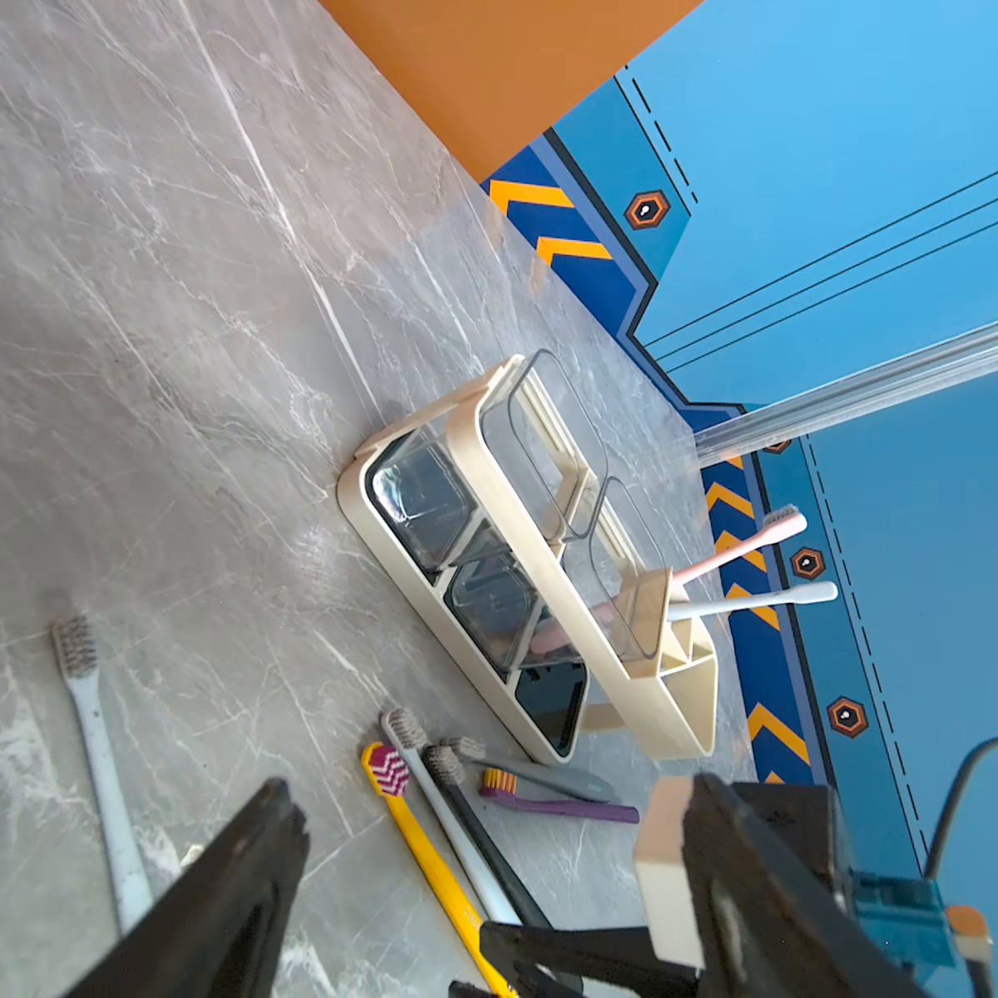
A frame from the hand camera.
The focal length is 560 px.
Please estimate how far the grey toothbrush at (x=72, y=632) lies ahead of the gripper tips along its pointing axis. Answer: 8.9cm.
Along the approach axis only, how far from the fingertips to the yellow toothbrush at (x=382, y=760)? Answer: 11.6cm.
how far left-right is the grey toothbrush at (x=72, y=632) relative to the hand Answer: 14.6cm left.
